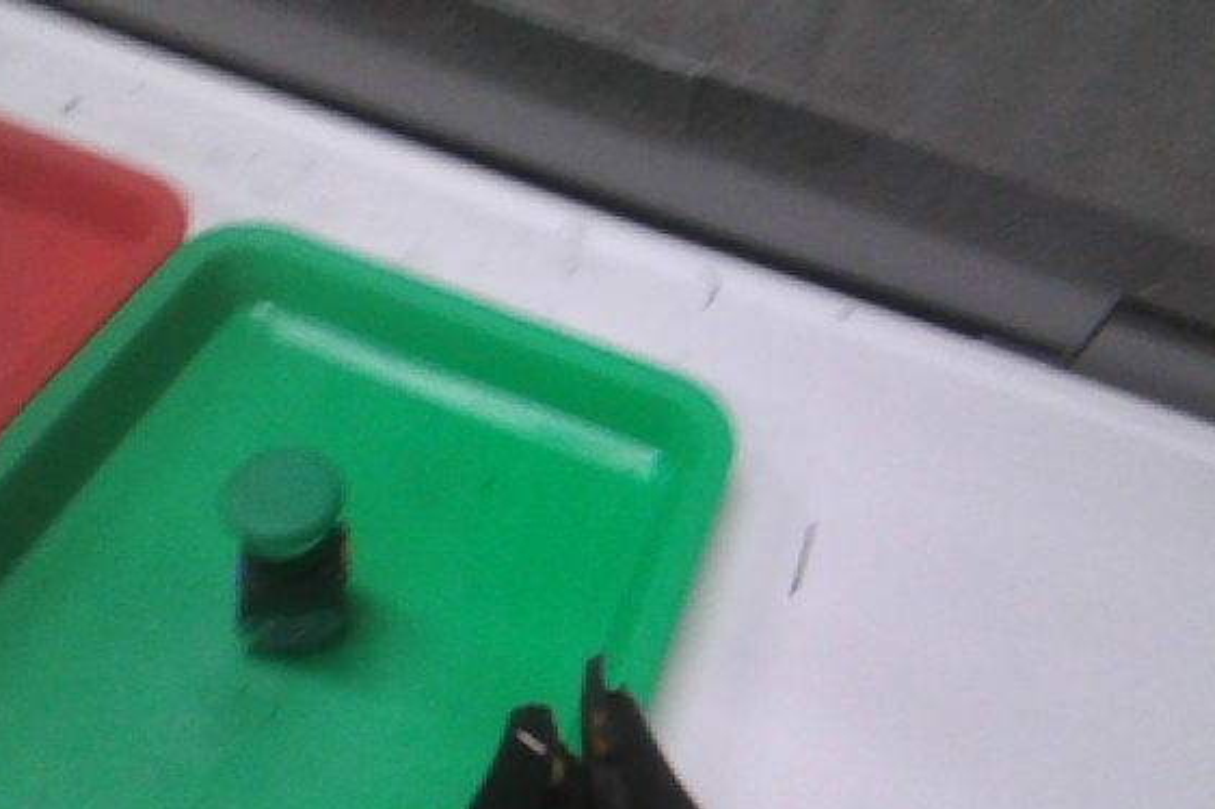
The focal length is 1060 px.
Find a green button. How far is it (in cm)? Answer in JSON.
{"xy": [284, 498], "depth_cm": 33.7}
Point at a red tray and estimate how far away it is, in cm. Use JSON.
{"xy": [14, 236], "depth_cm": 49.7}
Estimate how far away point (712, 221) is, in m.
0.564
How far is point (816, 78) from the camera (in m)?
0.495
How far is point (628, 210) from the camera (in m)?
0.577
